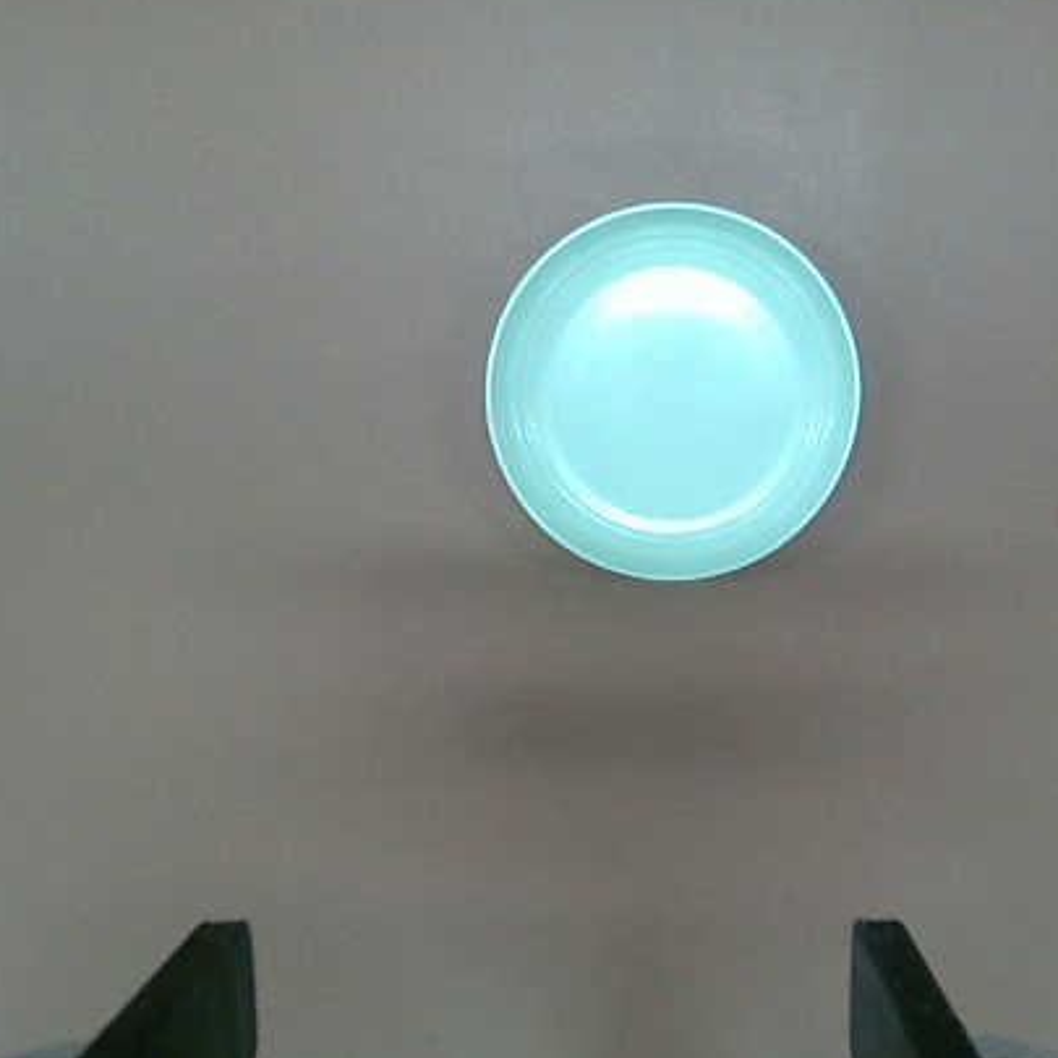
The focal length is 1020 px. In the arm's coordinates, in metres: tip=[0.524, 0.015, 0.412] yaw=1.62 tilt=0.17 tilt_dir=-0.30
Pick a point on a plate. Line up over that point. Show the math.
Plate: at (672, 393)
Going straight down, the gripper lands at: (643, 487)
Offset right in the picture ≈ 0.018 m
Offset up in the picture ≈ 0.051 m
Picture right, in the arm's axes = (cos(yaw), sin(yaw)) = (cos(1.62), sin(1.62)) = (-0.049, 0.999)
Picture up, in the arm's axes = (-sin(yaw), cos(yaw)) = (-0.999, -0.049)
Move = offset right * picture right + offset up * picture up = 0.018 * (-0.049, 0.999) + 0.051 * (-0.999, -0.049) = (-0.052, 0.015) m
Target = tip + move = (0.524, 0.015) + (-0.052, 0.015) = (0.472, 0.030) m
Length of the move = sqrt((-0.052)^2 + 0.015^2) = 0.054 m
Lined up already (within 0.02 m)? 0.054 >= 0.02, so no
